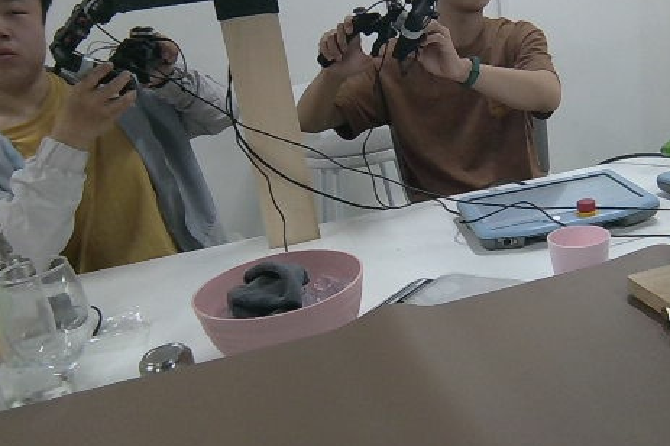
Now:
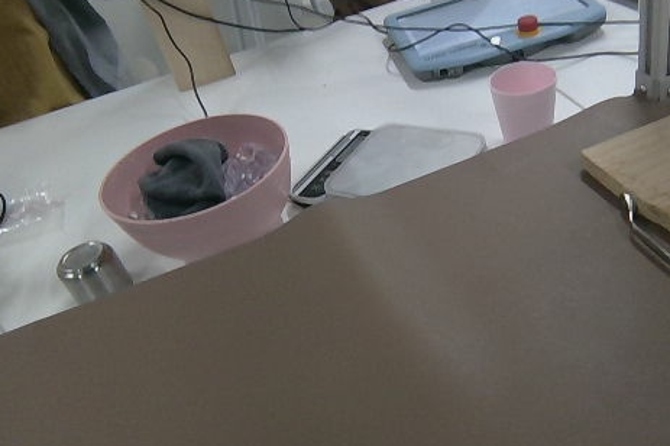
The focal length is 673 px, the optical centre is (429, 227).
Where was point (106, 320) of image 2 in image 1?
[182, 384]
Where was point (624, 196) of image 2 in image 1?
[666, 310]
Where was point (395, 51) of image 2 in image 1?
[464, 223]
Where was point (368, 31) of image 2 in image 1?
[441, 211]
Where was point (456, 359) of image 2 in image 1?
[499, 426]
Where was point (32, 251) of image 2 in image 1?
[118, 357]
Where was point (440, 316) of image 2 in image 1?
[487, 394]
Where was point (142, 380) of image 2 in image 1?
[207, 428]
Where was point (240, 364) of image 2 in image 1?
[298, 421]
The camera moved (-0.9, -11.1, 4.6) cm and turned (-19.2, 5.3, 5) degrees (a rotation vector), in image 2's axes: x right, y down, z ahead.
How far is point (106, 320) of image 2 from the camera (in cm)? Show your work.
Match in image 1: (182, 384)
Lens distortion: small
Without the rotation = (182, 384) rotated by (19.2, -5.3, -5) degrees = (121, 181)
Parallax in y = 181 − 320 = -139 px
Pixels from centre = 181 − 227 = -46 px
Depth = (focal length × move down − pixels from centre × move ahead) ÷ parallax = (673 × (-11.1) − (-46) × 4.6) ÷ (-139) = (-7470.3 − (-211.6)) ÷ (-139) = -7258.7 ÷ (-139) = 52.2 cm
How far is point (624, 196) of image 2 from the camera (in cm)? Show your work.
Match in image 1: (666, 310)
Lens distortion: small
Without the rotation = (666, 310) rotated by (19.2, -5.3, -5) degrees = (598, 64)
Parallax in y = 64 − 196 = -132 px
Pixels from centre = 64 − 227 = -163 px
Depth = (focal length × move down − pixels from centre × move ahead) ÷ parallax = (673 × (-11.1) − (-163) × 4.6) ÷ (-132) = (-7470.3 − (-749.8)) ÷ (-132) = -6720.5 ÷ (-132) = 50.9 cm
